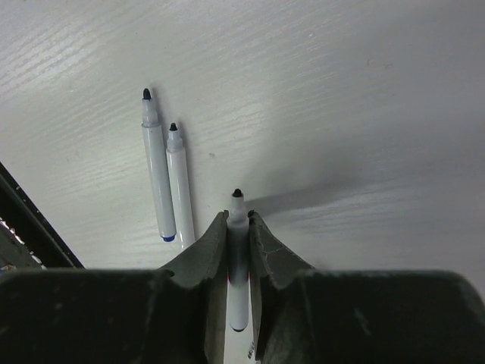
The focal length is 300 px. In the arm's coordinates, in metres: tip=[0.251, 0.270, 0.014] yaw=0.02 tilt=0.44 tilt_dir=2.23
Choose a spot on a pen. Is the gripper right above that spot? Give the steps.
Pen: at (238, 220)
Where the gripper would land: (241, 211)
Error right in the image ≈ 0.005 m
Error up in the image ≈ 0.013 m (as if seen from straight overhead; perspective puts the point's pixel below the landing spot)
Image right, in the arm's axes = (cos(yaw), sin(yaw)) = (cos(0.02), sin(0.02)) = (1.000, 0.020)
Image up, in the arm's axes = (-sin(yaw), cos(yaw)) = (-0.020, 1.000)
Move = error right × image right + error up × image up = 0.005 × (1.000, 0.020) + 0.013 × (-0.020, 1.000) = (0.005, 0.013) m
New position = tip + move = (0.251, 0.270) + (0.005, 0.013) = (0.256, 0.283) m
Distance to move = √(0.005² + 0.013²) = 0.014 m
Lined up (within 0.02 m)? 0.014 < 0.02, so yes
